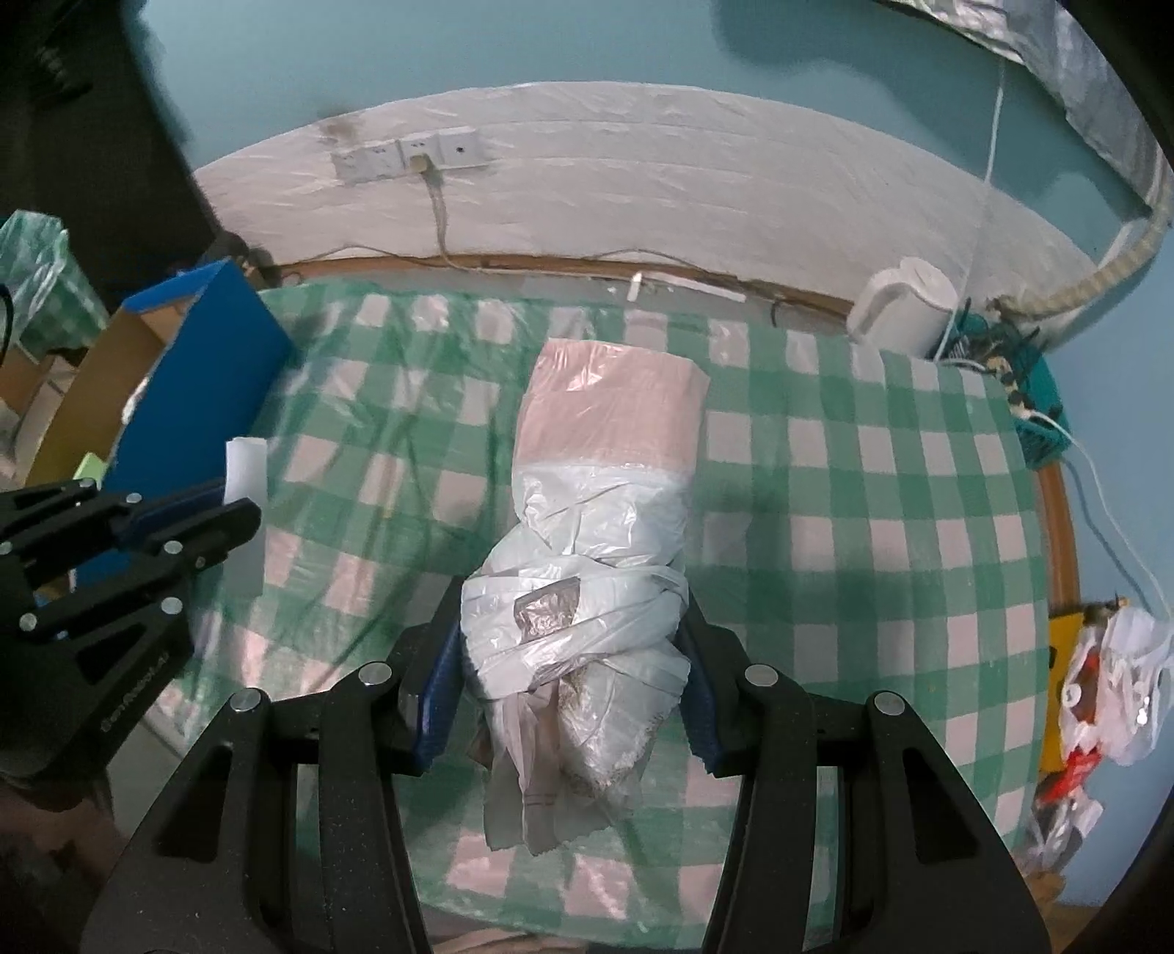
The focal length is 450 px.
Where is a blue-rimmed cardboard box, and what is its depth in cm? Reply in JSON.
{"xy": [197, 336], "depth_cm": 23.3}
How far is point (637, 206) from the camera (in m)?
0.71
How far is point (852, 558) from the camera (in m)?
0.24
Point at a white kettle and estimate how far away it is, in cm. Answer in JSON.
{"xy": [902, 310], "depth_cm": 53.2}
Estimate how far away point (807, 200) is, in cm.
59.3
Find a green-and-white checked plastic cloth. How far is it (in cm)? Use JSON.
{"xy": [866, 528], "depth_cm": 24.8}
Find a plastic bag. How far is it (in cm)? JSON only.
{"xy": [572, 610], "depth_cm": 8.4}
